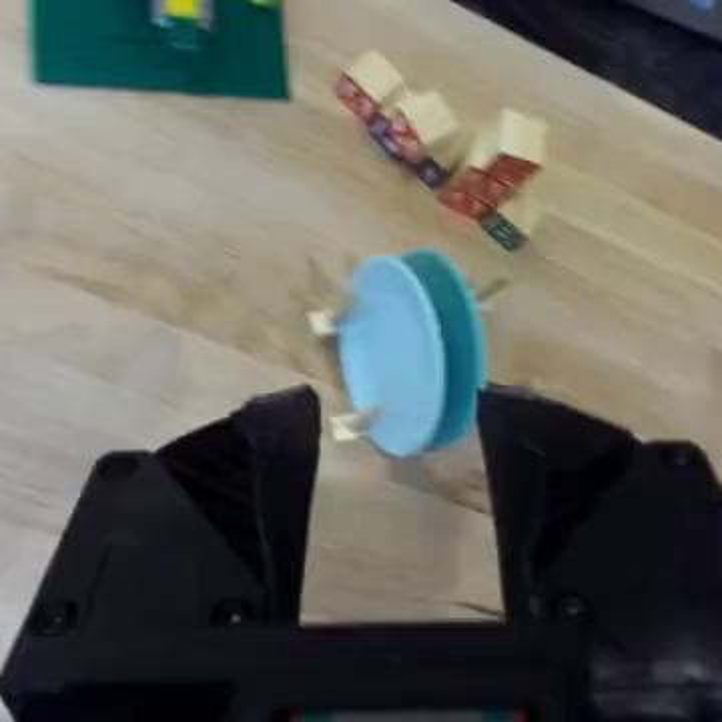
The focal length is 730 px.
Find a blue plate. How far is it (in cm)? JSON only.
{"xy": [388, 333], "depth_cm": 41.8}
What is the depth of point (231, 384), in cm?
45.4
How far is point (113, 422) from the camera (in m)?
0.429
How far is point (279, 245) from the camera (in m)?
0.481
